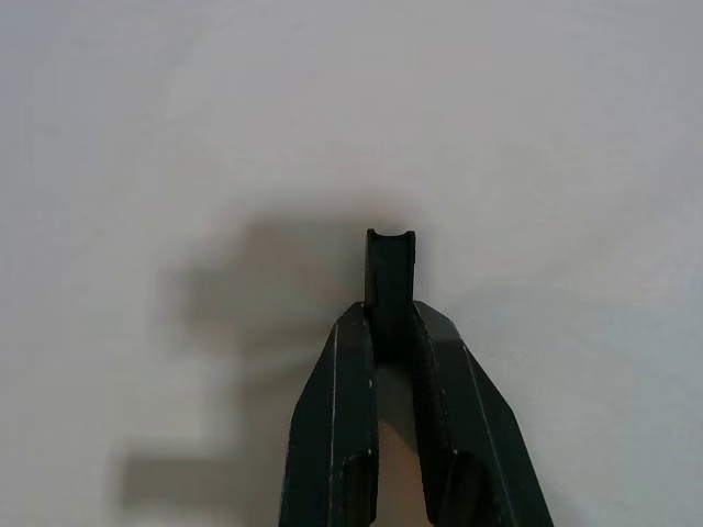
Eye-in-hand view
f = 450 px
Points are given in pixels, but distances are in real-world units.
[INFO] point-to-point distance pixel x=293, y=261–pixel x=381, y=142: 3.9 cm.
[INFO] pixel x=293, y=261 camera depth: 11.0 cm.
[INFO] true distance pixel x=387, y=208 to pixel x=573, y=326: 5.3 cm.
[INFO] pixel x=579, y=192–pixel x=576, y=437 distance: 5.8 cm.
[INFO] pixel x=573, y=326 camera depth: 10.5 cm.
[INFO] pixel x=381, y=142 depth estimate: 11.6 cm.
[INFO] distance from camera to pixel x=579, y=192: 11.1 cm.
